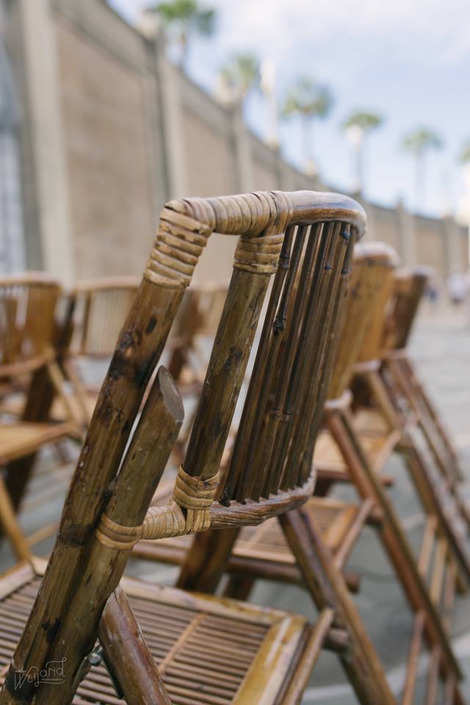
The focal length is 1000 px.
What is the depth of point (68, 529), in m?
0.965
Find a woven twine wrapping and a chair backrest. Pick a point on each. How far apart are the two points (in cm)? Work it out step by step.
Woven twine wrapping: at (175, 250), depth ≈ 91.4 cm
Chair backrest: at (363, 311), depth ≈ 160.8 cm
Difference in the image plane ≈ 26.2 cm
Depth difference = 160.8 − 91.4 = 69.4 cm
Distance = √(difference in the image plane² + depth difference²) = √(26.2² + 69.4²) = 74.2 cm
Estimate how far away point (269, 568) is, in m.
1.509
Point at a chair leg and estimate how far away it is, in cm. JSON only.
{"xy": [391, 534], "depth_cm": 177.5}
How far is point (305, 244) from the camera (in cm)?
106.9
